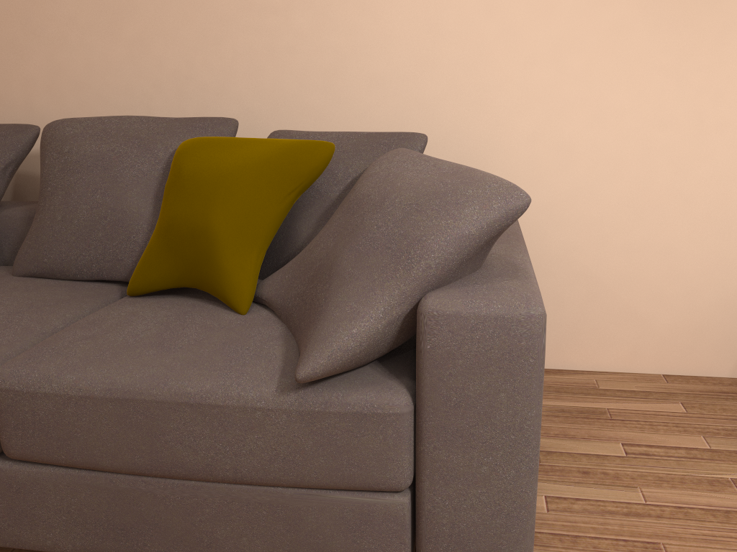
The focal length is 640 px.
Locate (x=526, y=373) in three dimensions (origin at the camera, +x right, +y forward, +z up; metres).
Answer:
(0.32, 1.29, -0.20)

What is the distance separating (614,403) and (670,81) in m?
1.24

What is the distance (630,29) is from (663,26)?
11cm

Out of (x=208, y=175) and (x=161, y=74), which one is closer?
(x=208, y=175)

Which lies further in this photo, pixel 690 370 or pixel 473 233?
pixel 690 370

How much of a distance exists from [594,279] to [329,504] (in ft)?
5.46

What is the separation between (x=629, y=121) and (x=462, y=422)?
65.3 inches

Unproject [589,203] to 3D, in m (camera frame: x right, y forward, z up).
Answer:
(0.89, 2.57, 0.29)

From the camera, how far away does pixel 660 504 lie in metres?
1.85

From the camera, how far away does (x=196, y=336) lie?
5.39ft

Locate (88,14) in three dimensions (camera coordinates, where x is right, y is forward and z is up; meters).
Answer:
(-1.19, 2.71, 1.11)

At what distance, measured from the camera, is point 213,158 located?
1.94 metres

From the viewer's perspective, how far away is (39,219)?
7.41 feet

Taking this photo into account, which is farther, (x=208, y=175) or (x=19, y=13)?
(x=19, y=13)

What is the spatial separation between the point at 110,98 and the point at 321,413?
2048 mm

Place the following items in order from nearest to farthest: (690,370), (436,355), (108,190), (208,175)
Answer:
(436,355) < (208,175) < (108,190) < (690,370)

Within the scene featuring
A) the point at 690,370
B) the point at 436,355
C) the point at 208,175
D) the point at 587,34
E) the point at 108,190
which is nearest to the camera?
the point at 436,355

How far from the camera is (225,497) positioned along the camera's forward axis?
4.87 ft

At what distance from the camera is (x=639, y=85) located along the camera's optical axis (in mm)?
2428

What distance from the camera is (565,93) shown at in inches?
97.6

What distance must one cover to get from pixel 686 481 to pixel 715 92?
4.68 feet

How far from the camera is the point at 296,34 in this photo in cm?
259

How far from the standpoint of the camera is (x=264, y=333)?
1.64m
